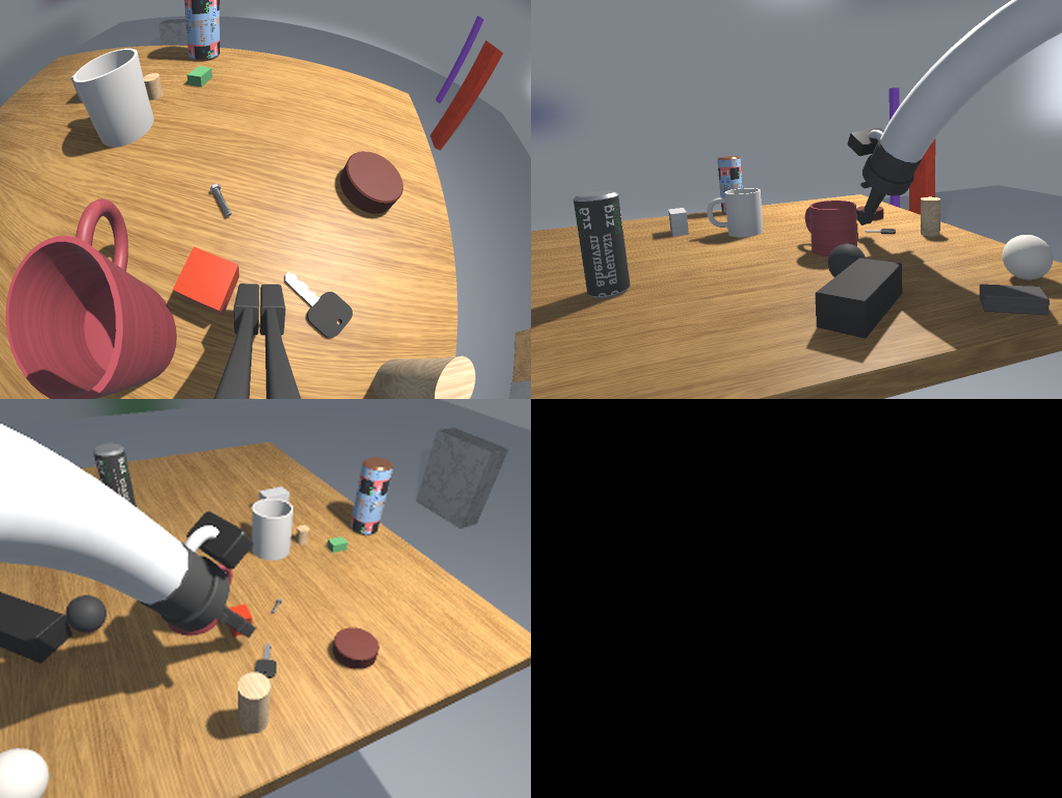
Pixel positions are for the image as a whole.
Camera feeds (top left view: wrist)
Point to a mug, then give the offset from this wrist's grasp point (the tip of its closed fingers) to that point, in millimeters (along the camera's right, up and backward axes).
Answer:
(86, 316), offset (-125, -29, 3)

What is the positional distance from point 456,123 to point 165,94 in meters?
2.235

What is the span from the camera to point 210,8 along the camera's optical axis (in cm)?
25.3

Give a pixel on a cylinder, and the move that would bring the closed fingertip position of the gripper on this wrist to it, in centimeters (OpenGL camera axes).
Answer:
(426, 378), offset (8.5, -3.7, 4.7)

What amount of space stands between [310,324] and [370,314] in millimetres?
46

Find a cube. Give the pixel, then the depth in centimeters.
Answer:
(207, 280), 12.4 centimeters

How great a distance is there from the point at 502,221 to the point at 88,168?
2699 mm

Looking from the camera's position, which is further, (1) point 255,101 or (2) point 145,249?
(1) point 255,101

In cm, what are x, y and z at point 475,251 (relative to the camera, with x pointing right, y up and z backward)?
(154.9, -38.8, -121.6)

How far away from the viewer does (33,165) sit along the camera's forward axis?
0.189m

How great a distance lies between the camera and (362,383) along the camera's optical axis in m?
0.116

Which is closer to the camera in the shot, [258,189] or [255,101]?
[258,189]

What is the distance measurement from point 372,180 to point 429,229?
0.080 meters

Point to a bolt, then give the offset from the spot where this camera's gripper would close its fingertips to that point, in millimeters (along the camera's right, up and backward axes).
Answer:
(220, 199), offset (-31, 54, -59)

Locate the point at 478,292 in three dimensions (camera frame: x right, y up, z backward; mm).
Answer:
(1446, -634, -1045)

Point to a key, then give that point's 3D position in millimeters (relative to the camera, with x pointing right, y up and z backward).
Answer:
(323,308), at (39, -73, -143)

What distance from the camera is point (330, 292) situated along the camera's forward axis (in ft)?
0.491

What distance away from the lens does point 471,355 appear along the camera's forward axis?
0.817 m

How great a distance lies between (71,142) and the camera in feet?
0.696

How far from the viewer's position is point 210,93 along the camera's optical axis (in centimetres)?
27.1

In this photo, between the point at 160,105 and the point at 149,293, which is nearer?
the point at 149,293

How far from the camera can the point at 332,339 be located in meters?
0.134
